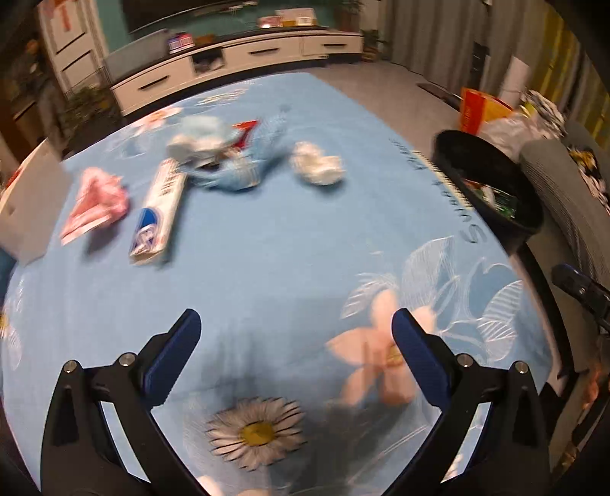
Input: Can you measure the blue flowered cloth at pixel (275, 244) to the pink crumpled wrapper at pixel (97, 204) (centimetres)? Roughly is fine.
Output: 23
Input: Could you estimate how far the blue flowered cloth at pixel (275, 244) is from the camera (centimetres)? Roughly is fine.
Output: 21
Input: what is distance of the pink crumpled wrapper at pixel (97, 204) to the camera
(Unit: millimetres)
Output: 206
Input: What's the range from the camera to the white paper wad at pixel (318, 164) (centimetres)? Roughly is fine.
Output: 22
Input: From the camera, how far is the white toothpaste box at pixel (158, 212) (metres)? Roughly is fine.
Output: 0.20
